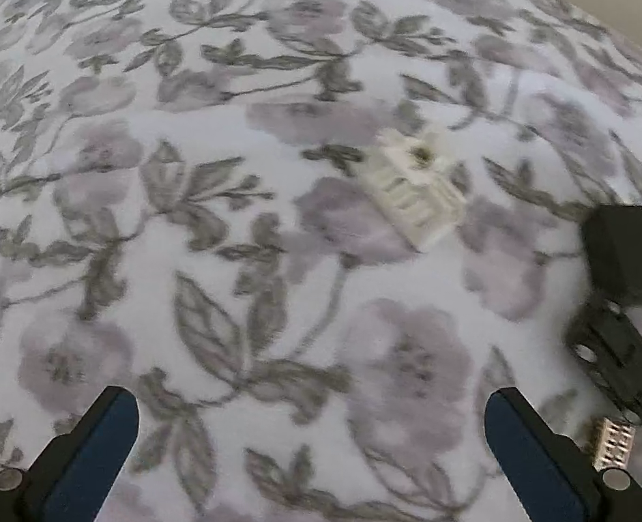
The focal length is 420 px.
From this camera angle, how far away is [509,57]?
10.30 inches

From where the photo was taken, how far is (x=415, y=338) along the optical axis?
18.9 centimetres

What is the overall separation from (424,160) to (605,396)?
0.154m

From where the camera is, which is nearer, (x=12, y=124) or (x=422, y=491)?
(x=422, y=491)

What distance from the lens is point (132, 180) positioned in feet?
0.726

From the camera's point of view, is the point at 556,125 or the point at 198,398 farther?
the point at 556,125

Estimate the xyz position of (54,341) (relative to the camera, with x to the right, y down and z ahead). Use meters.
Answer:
(-0.142, 0.042, 0.187)

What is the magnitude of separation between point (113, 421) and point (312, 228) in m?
0.142

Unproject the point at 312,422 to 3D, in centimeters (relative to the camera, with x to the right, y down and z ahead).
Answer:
(-0.4, 7.1, 17.5)

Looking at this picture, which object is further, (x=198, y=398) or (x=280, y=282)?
(x=280, y=282)

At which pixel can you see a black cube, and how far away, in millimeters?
[625,247], 174 millimeters

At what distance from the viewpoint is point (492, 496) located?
160 millimetres

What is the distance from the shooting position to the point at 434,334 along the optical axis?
0.622ft

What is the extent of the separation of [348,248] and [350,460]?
0.101 m

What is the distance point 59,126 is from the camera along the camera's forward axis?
24.0 cm

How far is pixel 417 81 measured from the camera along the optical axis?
248 mm

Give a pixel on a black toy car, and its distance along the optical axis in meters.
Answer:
[618, 356], 0.157 meters

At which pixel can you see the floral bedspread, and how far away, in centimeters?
(174,213), 21.4 centimeters

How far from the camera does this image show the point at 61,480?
62 millimetres

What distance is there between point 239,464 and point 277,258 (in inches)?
3.91
